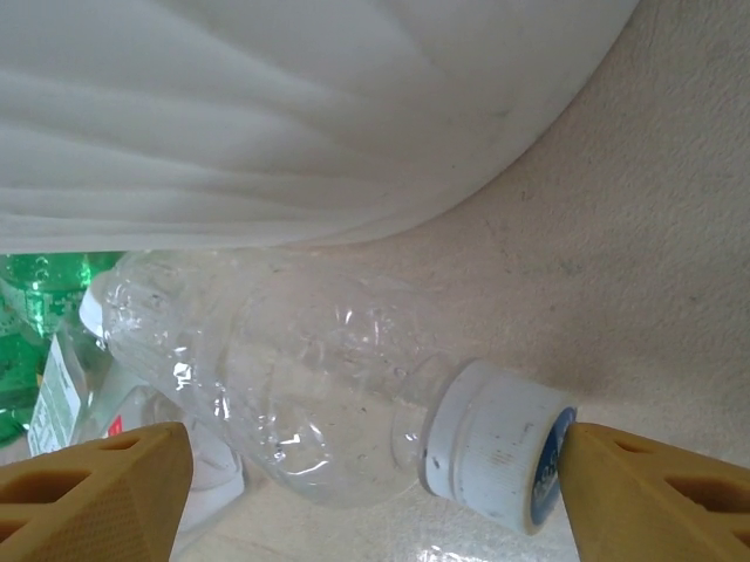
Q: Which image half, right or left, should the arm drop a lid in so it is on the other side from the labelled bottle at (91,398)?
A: Right
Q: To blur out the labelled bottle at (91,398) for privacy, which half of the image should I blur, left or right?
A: Left
